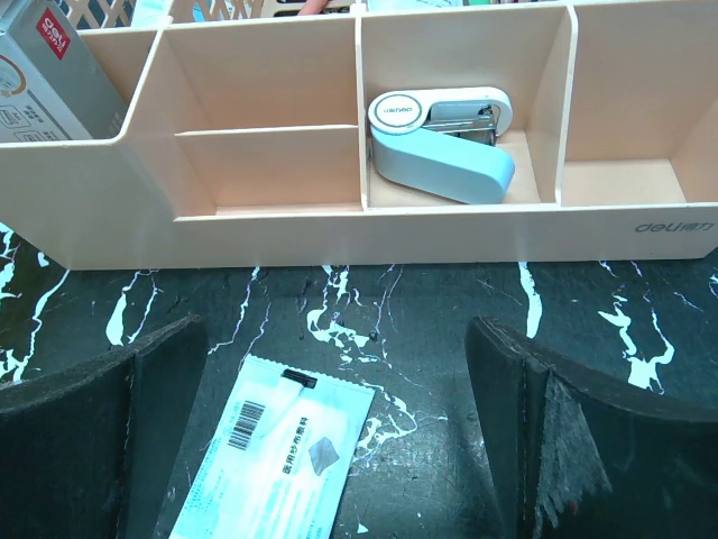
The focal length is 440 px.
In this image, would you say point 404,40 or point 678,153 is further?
point 678,153

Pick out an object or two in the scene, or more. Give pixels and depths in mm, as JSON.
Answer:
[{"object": "pale blue packet", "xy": [281, 460], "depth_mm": 176}, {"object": "blue stapler", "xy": [443, 146], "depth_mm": 184}]

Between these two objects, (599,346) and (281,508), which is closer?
(281,508)

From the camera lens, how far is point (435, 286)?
211 mm

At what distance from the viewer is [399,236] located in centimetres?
19.6

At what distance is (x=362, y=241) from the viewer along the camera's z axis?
20.0cm

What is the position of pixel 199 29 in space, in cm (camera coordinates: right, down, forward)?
(-6.4, -9.7, 17.4)

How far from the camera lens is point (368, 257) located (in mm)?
212

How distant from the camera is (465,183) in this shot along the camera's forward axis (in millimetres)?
185

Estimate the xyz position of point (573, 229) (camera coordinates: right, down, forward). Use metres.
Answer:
(0.092, -0.019, 0.188)

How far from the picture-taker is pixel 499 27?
17.3 cm

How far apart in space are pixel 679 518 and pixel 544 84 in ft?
0.58

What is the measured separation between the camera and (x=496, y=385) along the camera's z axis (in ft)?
0.39

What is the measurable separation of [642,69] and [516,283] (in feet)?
0.35

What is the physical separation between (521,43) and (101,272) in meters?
0.23

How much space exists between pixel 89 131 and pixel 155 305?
0.09 meters

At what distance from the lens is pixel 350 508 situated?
0.554 ft

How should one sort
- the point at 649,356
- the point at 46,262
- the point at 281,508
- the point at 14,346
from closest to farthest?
the point at 281,508 → the point at 649,356 → the point at 14,346 → the point at 46,262
